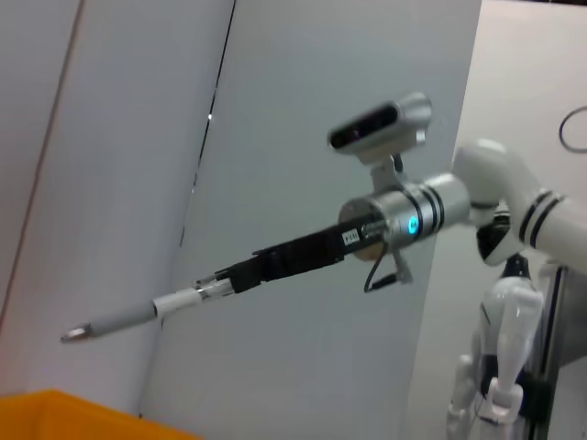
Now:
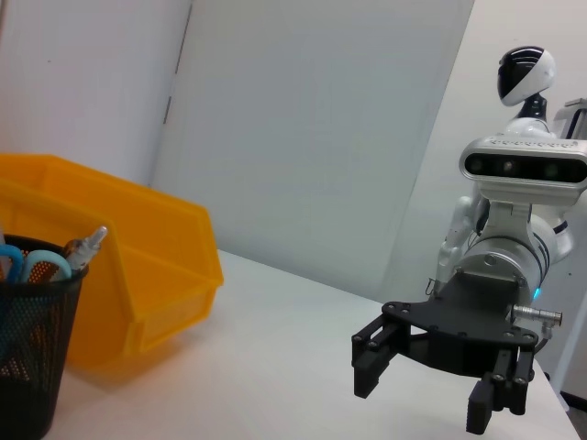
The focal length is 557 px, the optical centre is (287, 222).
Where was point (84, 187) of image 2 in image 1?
[84, 425]
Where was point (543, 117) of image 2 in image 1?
[527, 276]
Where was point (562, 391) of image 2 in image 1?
out of view
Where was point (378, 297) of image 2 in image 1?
out of view
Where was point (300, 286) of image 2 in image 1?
out of view
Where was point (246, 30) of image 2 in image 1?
[237, 237]
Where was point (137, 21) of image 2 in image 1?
[137, 245]
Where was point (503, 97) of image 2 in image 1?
[485, 259]
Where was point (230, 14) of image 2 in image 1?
[222, 224]
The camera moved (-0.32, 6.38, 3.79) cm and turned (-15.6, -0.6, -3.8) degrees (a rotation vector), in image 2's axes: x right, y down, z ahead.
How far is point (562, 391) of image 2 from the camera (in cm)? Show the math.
In image 1: out of view, so can't triangulate
Depth by eye ≈ 270.9 cm
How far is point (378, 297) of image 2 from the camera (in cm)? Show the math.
In image 1: out of view, so can't triangulate
Depth by eye ≈ 84.3 cm
